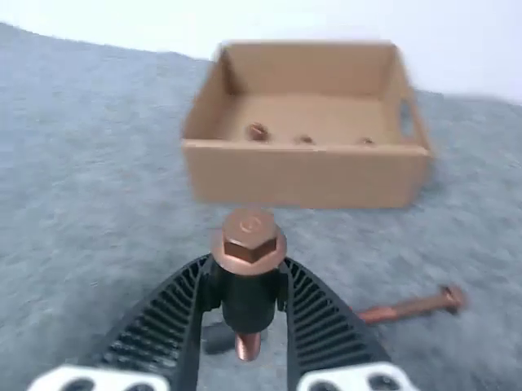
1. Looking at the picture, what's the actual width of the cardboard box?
About 0.199 meters, judging by the image.
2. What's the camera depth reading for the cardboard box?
The cardboard box sits about 0.440 meters away.
